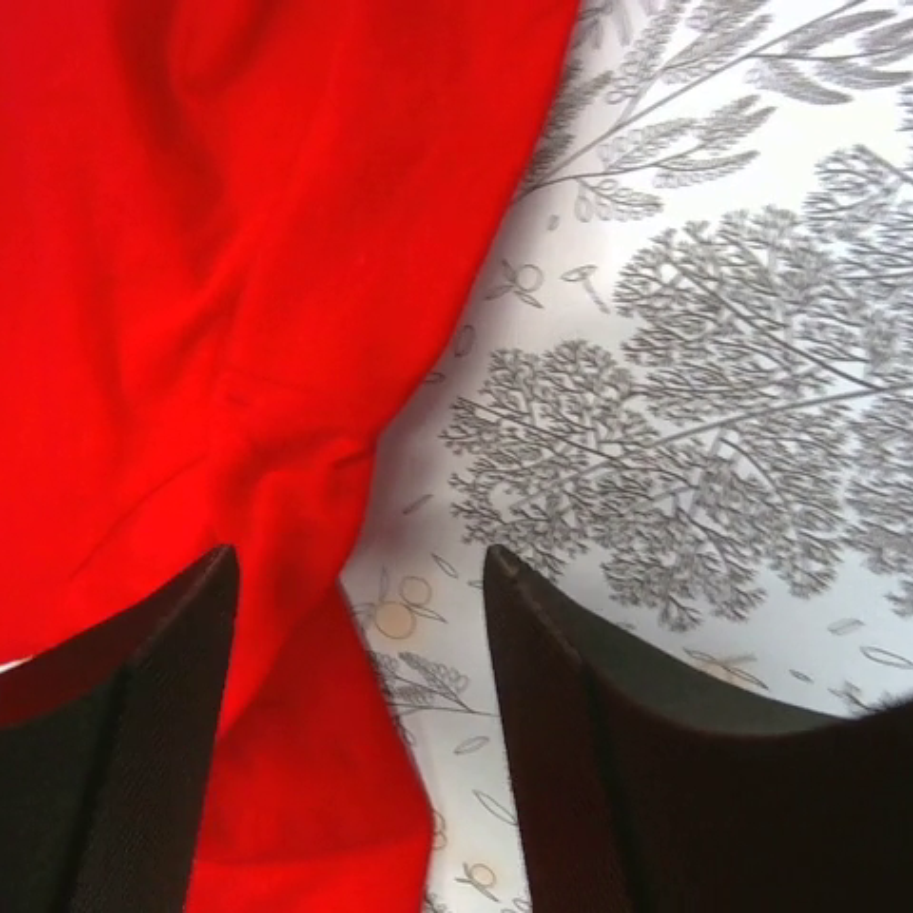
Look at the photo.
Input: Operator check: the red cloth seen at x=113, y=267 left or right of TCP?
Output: left
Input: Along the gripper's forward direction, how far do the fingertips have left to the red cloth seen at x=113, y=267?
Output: about 3.5in
